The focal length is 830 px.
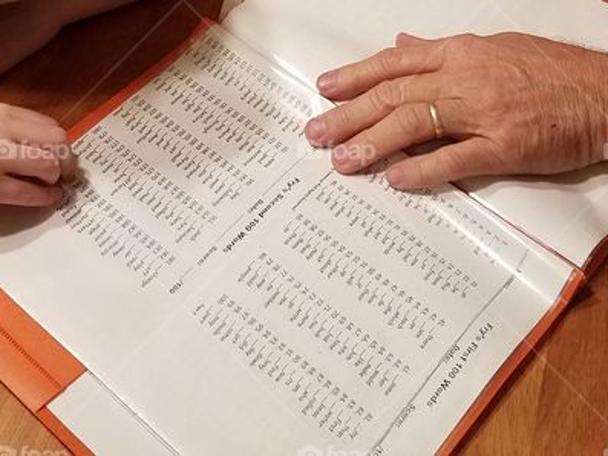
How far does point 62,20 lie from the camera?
2.65 feet

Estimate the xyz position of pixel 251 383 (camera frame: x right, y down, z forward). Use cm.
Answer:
(-4, 12, 62)

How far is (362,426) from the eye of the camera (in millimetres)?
602

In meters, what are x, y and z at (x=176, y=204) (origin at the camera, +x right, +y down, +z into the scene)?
(-0.11, -0.02, 0.71)

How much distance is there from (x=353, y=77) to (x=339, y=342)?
0.26 meters

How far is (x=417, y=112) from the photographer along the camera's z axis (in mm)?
726

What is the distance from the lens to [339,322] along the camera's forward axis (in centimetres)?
65

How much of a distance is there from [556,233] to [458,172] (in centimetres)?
10

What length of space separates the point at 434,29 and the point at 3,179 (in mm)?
438

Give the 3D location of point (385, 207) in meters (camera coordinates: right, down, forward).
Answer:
(0.07, -0.02, 0.71)

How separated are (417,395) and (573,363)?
13 cm

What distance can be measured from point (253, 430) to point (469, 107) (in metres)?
0.34

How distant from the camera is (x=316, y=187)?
0.72 meters

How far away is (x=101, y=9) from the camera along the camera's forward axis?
2.71 ft

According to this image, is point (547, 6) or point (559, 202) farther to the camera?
point (547, 6)

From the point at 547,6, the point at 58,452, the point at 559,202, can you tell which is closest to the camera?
the point at 58,452

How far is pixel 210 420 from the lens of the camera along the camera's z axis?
1.97ft

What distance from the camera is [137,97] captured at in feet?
2.55

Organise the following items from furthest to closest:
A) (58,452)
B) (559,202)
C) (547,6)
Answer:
(547,6), (559,202), (58,452)

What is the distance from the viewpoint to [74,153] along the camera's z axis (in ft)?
2.41

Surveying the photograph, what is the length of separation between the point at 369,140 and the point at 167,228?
19 cm

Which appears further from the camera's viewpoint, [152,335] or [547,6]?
[547,6]

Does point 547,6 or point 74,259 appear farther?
point 547,6
